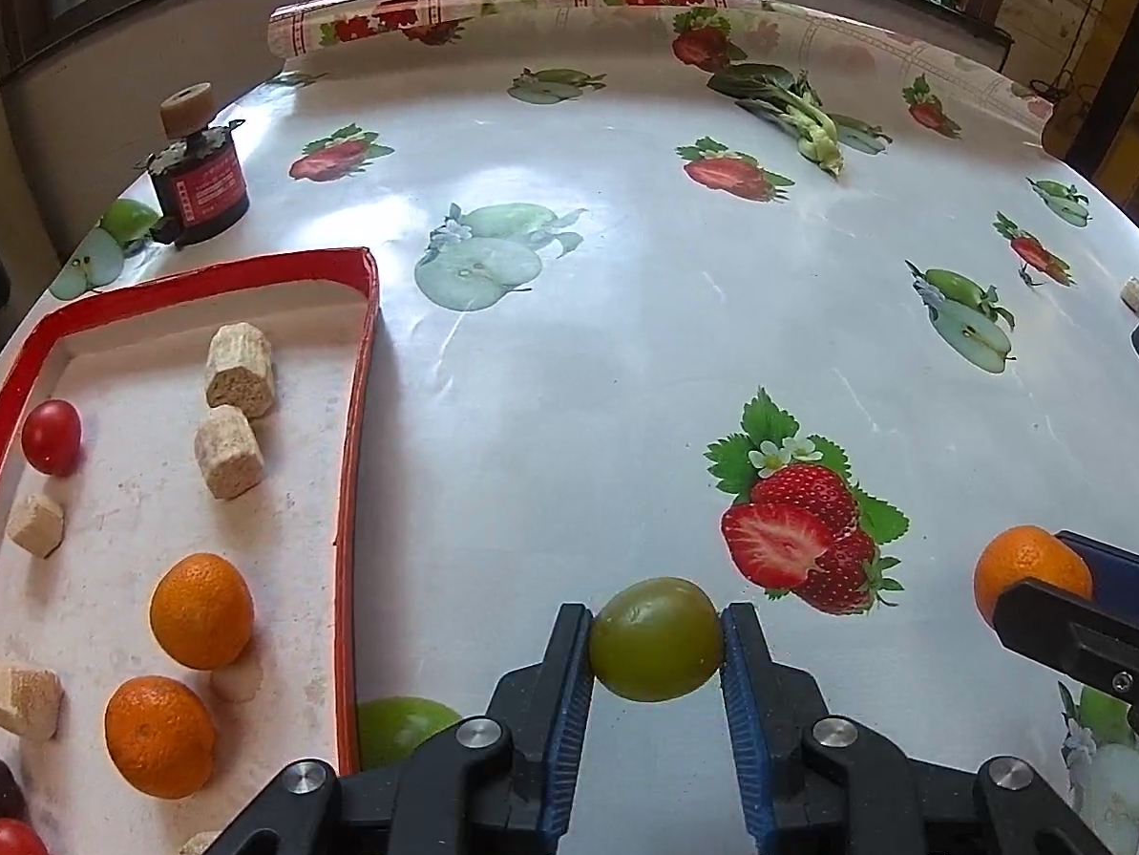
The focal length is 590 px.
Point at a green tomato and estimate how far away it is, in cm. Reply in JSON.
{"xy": [656, 638], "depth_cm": 10.9}
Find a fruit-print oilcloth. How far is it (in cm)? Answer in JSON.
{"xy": [608, 340], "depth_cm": 24.3}
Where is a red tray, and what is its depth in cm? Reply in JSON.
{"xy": [355, 455], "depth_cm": 18.1}
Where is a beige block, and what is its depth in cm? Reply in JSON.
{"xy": [1135, 292], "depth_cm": 37.0}
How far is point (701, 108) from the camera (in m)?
0.419
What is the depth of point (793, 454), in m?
0.224
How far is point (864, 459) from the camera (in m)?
0.228
